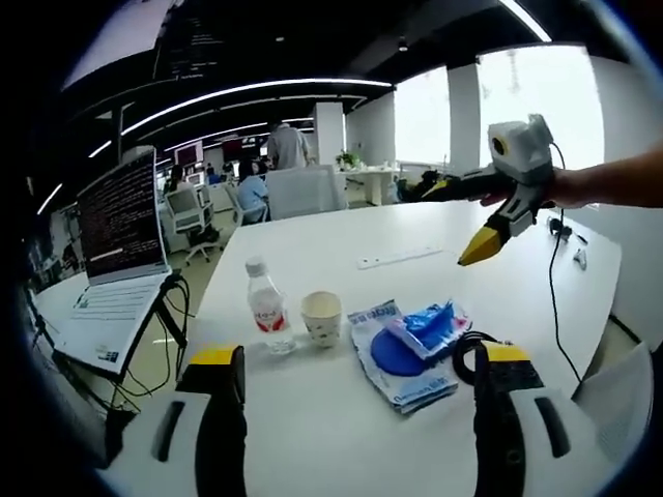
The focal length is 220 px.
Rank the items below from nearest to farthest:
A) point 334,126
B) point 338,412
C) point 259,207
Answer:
point 338,412 → point 259,207 → point 334,126

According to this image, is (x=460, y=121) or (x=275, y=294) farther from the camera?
(x=460, y=121)

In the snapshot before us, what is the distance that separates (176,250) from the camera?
264.2cm

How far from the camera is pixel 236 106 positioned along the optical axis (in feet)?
11.934

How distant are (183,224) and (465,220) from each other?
2.902 meters

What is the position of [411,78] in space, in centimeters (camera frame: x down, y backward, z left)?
(-335.4, -303.5, -111.9)

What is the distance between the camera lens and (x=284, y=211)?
126.3cm

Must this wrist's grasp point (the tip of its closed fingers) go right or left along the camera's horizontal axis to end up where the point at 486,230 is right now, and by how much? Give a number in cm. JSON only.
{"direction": "right", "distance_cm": 14.3}

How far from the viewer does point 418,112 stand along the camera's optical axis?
3268 mm

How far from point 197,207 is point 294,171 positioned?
178.1cm

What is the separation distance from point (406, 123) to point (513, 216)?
437.4cm

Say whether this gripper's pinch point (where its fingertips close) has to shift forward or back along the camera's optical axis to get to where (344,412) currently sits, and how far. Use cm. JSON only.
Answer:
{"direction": "forward", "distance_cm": 12.2}

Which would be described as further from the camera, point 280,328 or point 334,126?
point 334,126

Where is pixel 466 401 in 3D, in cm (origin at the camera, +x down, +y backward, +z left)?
(21.5, -23.7, -16.8)

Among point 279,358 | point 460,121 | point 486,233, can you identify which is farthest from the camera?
point 460,121

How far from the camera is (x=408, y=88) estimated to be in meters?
3.250

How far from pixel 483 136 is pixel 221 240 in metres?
4.027

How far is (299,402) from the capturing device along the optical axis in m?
0.260

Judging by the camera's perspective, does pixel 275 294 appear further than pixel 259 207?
No

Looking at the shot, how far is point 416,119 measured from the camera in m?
3.356

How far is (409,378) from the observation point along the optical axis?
28.8 cm

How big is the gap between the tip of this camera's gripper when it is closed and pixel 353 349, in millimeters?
256

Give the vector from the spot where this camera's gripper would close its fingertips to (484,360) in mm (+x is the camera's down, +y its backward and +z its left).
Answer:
(1, 41, -66)

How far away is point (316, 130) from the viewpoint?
194.60 inches

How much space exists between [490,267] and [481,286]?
0.404 feet

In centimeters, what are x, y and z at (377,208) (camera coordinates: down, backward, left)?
(-24.9, -115.1, -13.4)

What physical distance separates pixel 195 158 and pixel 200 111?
240.2cm
